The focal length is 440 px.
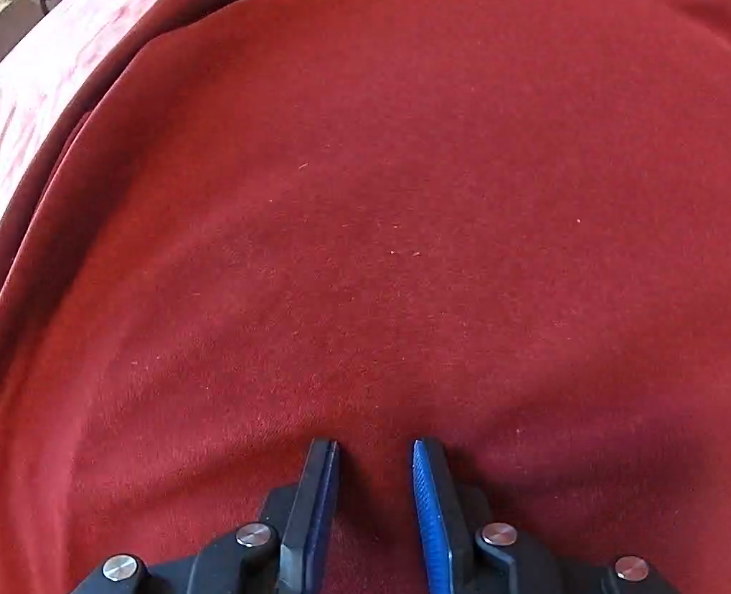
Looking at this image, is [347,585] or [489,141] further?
[489,141]

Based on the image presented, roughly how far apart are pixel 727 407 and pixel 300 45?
0.709 feet

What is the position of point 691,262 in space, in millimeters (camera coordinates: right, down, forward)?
(103, -13, 112)

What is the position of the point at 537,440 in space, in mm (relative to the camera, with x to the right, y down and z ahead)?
(46, 38, 107)

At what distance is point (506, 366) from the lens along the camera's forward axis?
11.5 cm

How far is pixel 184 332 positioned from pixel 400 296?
0.070m

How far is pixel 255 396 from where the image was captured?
0.124 meters

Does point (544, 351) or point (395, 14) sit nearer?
point (544, 351)

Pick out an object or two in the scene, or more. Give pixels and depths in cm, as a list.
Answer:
- dark red fleece garment (456, 206): 13.5 cm

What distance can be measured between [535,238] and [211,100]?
14.7 centimetres

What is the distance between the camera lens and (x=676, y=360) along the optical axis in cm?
10.5

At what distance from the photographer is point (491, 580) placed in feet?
0.215

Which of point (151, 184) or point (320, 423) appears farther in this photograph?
point (151, 184)

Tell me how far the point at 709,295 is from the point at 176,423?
0.173 m

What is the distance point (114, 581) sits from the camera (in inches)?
2.29

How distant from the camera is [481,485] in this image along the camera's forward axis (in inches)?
4.20

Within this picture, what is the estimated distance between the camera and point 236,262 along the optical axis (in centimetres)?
14.1

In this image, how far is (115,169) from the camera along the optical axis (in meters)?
0.168
